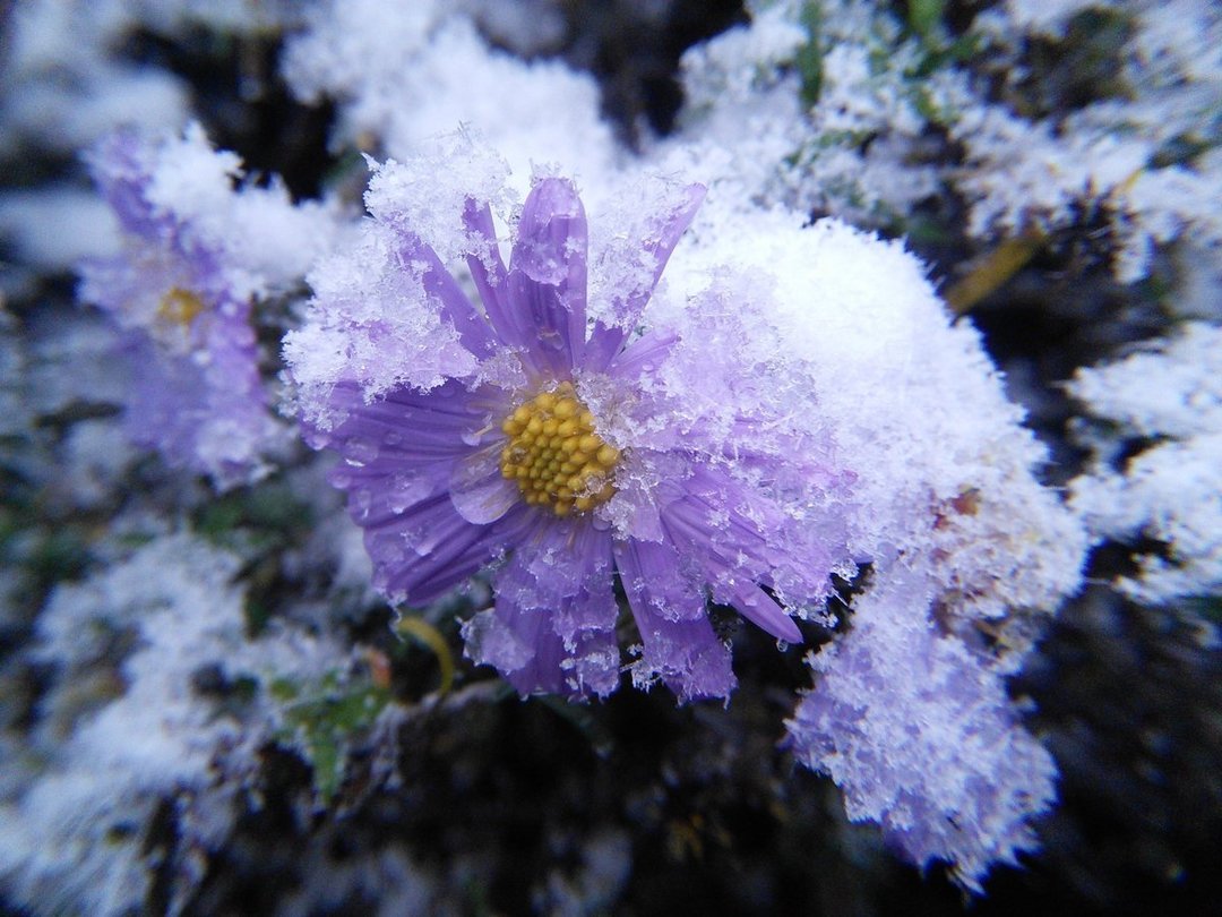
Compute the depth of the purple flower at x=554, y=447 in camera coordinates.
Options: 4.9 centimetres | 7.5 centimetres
4.9 centimetres
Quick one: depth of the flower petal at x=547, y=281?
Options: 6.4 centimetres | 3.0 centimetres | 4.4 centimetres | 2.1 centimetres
4.4 centimetres
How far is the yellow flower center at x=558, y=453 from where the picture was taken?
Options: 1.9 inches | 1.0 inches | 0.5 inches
1.9 inches
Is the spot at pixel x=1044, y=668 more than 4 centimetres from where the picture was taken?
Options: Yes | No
Yes
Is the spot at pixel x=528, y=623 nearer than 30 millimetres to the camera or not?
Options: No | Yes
No
